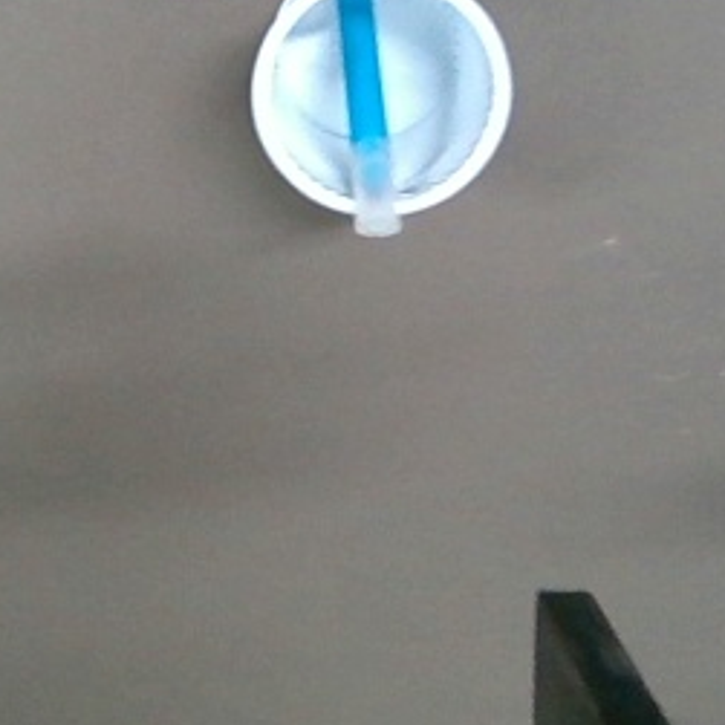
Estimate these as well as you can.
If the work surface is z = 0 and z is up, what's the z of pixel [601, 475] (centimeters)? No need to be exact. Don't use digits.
zero centimetres
